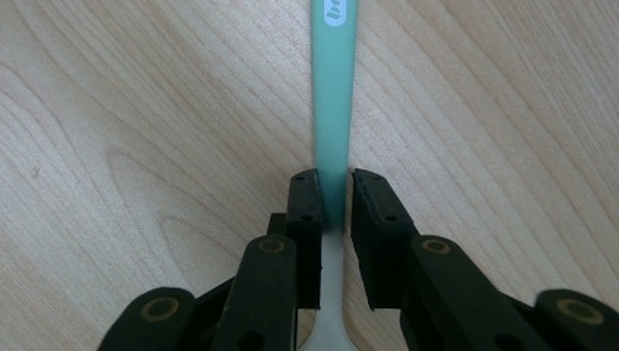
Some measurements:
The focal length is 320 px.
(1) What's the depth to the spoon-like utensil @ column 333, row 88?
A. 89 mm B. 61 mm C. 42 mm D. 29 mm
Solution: A
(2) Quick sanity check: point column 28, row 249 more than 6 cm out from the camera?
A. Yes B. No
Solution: A
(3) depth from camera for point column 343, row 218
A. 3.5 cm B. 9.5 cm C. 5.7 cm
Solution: B
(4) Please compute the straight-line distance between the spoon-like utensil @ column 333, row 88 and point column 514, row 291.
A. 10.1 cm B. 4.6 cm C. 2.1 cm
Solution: A
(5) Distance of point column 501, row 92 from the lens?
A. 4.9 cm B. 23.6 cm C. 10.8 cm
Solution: C
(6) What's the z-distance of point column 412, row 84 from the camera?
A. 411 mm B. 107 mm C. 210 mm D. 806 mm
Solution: B
